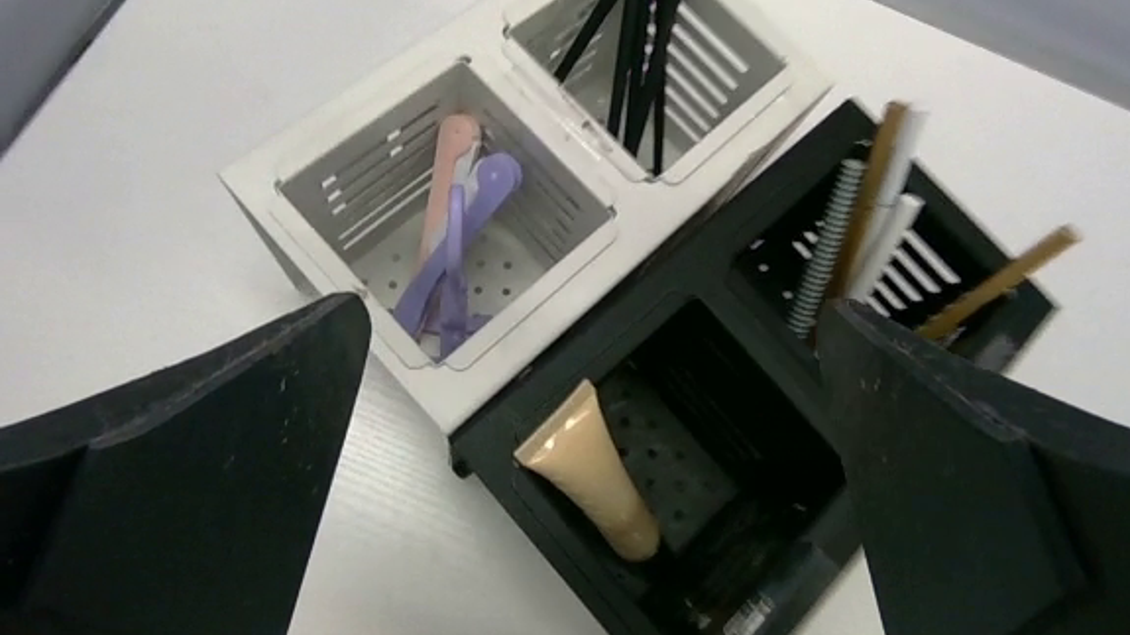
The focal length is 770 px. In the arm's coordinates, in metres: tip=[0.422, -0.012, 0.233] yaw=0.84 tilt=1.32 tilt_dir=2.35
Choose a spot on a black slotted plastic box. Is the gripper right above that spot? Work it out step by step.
Black slotted plastic box: at (714, 400)
Going straight down, the gripper lands at: (539, 399)
Gap right in the picture ≈ 0.071 m
Gap up in the picture ≈ 0.014 m
Picture right, in the arm's axes = (cos(yaw), sin(yaw)) = (cos(0.84), sin(0.84)) = (0.667, 0.745)
Picture up, in the arm's axes = (-sin(yaw), cos(yaw)) = (-0.745, 0.667)
Move = gap right × picture right + gap up × picture up = 0.071 × (0.667, 0.745) + 0.014 × (-0.745, 0.667) = (0.037, 0.062) m
Target = tip + move = (0.422, -0.012) + (0.037, 0.062) = (0.459, 0.050) m
Length of the move = √(0.037² + 0.062²) = 0.072 m
Lined up (within 0.02 m)? 0.072 ≥ 0.02, so no
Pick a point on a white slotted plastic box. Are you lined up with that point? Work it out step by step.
White slotted plastic box: at (335, 193)
Going straight down, the gripper lands at: (539, 399)
Gap right in the picture ≈ -0.072 m
Gap up in the picture ≈ 0.074 m
Picture right, in the arm's axes = (cos(yaw), sin(yaw)) = (cos(0.84), sin(0.84)) = (0.667, 0.745)
Picture up, in the arm's axes = (-sin(yaw), cos(yaw)) = (-0.745, 0.667)
Move = gap right × picture right + gap up × picture up = -0.072 × (0.667, 0.745) + 0.074 × (-0.745, 0.667) = (-0.103, -0.004) m
Target = tip + move = (0.422, -0.012) + (-0.103, -0.004) = (0.319, -0.016) m
Length of the move = √((-0.103)² + (-0.004)²) = 0.103 m
Lined up (within 0.02 m)? 0.103 ≥ 0.02, so no
